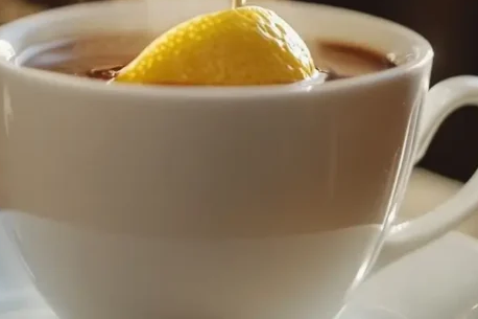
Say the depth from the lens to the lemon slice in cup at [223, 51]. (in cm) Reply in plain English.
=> The lemon slice in cup at [223, 51] sits 30.7 centimetres from the camera.
